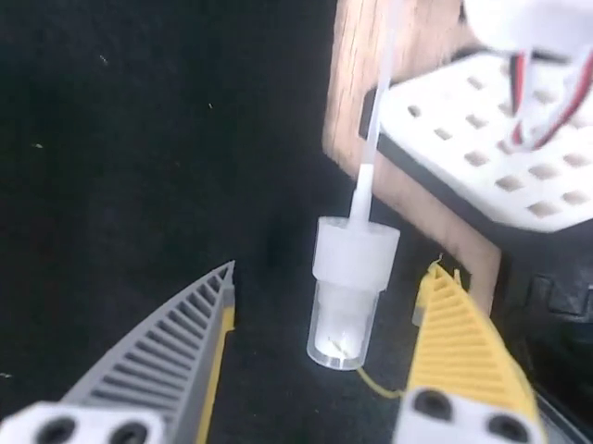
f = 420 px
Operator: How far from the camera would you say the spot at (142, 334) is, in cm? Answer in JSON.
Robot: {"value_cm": 9.7}
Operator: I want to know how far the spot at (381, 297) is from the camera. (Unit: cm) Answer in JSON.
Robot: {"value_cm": 14.0}
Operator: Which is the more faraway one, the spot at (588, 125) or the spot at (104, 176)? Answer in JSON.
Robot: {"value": "spot at (104, 176)"}
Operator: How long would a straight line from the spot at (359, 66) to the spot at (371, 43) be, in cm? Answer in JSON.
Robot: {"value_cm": 0.8}
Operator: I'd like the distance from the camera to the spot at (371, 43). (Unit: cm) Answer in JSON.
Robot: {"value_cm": 13.7}
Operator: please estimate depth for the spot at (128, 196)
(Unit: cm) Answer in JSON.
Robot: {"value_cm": 14.5}
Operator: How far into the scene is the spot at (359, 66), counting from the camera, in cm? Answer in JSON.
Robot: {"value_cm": 13.8}
